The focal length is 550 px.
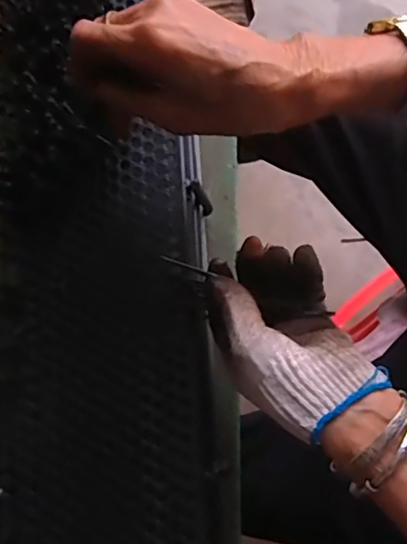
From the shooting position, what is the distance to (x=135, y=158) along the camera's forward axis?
1.370ft

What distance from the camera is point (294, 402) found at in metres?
0.30

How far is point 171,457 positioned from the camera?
0.37m

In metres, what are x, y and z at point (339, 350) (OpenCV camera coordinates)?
(0.080, 0.046, 0.313)

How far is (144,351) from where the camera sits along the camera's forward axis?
0.39 metres

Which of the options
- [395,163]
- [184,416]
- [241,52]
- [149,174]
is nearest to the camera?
[241,52]

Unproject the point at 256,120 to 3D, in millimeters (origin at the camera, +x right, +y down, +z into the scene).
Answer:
(30, -84, 306)

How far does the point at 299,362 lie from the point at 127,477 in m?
0.15

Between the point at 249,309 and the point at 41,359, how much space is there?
15.3 centimetres

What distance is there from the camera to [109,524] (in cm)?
37.0

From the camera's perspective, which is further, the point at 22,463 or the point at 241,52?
the point at 22,463

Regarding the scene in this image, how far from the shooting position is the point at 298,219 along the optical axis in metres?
1.02

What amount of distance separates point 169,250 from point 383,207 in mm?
237

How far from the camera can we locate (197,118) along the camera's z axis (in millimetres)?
307

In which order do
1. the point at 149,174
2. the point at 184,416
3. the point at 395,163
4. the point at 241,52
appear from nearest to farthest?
1. the point at 241,52
2. the point at 184,416
3. the point at 149,174
4. the point at 395,163

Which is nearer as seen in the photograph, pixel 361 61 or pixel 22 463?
pixel 361 61

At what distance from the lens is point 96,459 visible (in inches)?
15.05

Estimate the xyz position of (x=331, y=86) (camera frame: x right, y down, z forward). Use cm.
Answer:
(7.1, -10.3, 30.0)

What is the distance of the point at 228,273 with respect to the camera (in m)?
0.39

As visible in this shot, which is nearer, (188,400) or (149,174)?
(188,400)

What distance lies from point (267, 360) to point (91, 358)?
14.1cm

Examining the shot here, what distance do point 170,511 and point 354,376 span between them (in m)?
0.16

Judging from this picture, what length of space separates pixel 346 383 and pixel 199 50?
0.631ft
